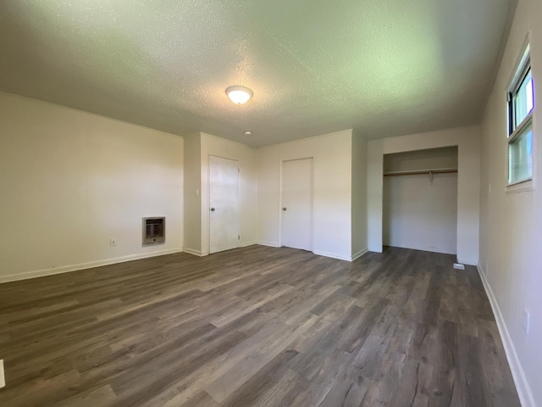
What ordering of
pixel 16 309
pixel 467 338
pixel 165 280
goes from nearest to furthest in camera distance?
pixel 467 338, pixel 16 309, pixel 165 280

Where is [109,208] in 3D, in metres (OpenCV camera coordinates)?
(-2.83, 0.08, 4.00)

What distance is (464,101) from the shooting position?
313cm

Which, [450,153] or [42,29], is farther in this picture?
[450,153]

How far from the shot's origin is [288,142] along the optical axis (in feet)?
17.6

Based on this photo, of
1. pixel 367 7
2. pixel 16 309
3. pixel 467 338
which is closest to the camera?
pixel 367 7

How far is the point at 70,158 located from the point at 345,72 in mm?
4178

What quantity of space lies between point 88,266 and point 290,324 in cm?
359

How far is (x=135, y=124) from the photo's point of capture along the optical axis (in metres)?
4.25

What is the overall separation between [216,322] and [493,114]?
3.96m

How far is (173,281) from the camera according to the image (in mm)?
3219

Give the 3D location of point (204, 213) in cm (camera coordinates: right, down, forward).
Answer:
(-139, 20, 476)

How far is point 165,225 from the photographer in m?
4.77

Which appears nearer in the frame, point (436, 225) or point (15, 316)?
point (15, 316)

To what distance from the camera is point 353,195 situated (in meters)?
4.48

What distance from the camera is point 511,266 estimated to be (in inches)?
71.3

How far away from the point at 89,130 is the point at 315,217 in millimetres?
4377

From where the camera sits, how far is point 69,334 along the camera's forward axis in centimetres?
196

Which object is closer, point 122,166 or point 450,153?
point 122,166

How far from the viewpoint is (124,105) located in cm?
339

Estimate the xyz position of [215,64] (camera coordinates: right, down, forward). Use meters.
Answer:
(-0.56, -1.40, 2.31)

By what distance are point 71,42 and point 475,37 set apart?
3494mm

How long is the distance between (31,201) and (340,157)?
5.04 m
